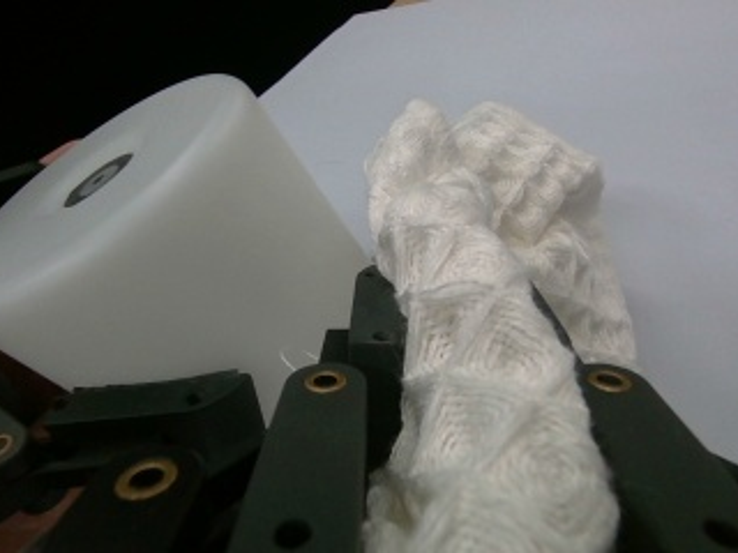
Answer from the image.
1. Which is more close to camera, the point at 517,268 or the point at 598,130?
The point at 517,268
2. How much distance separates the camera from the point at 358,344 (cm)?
8.2 cm
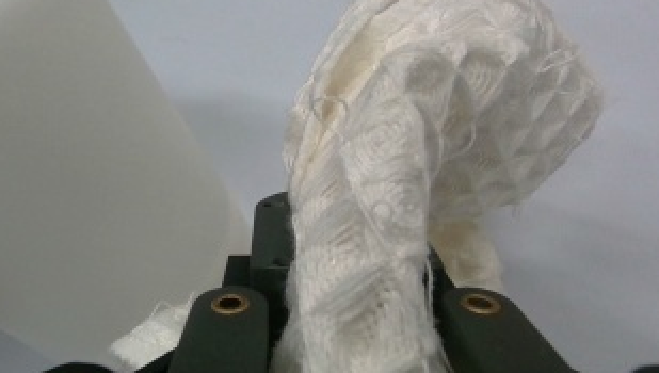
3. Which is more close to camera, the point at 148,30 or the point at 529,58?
The point at 529,58
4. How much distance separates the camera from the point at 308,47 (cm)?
27.1 cm
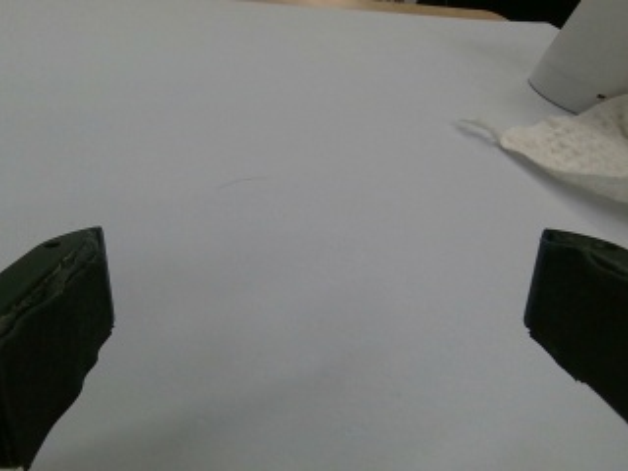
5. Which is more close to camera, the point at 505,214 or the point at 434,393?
The point at 434,393
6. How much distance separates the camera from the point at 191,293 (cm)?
15.5 cm
